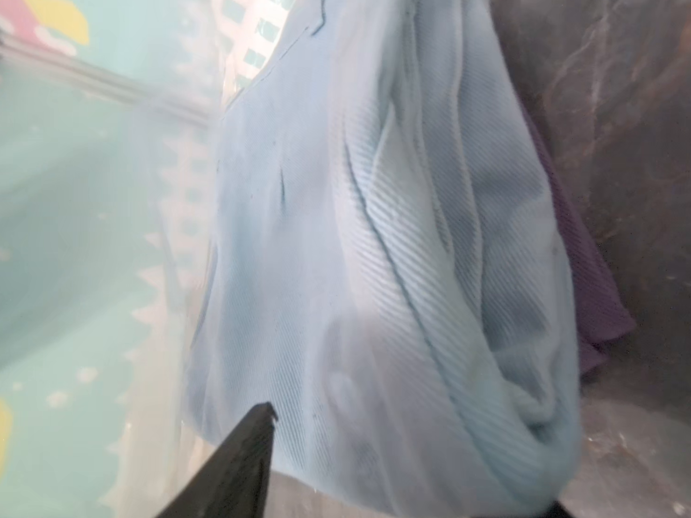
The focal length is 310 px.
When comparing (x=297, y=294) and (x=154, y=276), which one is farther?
(x=154, y=276)

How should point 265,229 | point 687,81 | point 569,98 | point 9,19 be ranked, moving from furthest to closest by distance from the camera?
1. point 9,19
2. point 265,229
3. point 569,98
4. point 687,81

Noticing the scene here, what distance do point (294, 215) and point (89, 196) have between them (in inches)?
21.03

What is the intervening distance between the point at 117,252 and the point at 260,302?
0.480 metres

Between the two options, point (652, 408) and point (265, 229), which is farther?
point (265, 229)

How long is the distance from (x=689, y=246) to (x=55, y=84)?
0.779 metres

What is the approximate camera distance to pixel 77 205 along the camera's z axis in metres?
0.522

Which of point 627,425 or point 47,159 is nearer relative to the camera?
point 627,425

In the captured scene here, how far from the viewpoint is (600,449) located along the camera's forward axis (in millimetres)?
112

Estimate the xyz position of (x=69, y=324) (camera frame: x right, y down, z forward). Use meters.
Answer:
(-0.402, 0.089, 0.489)

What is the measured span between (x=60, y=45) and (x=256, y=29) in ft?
1.038

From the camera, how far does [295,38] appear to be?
204 mm

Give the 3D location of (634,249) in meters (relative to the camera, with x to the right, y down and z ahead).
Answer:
(0.107, -0.003, 0.109)

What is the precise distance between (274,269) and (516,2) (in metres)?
0.190

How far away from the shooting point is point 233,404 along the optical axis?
178 mm

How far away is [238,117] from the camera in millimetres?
258

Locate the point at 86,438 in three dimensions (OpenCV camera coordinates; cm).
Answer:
(-36.4, 23.6, 47.5)

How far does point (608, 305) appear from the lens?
0.366ft

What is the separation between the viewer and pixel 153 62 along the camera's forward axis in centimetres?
54.1

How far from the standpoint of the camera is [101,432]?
1.592 feet

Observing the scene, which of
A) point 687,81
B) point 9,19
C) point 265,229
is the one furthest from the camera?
point 9,19

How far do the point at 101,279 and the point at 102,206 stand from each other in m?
0.113

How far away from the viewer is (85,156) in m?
0.540
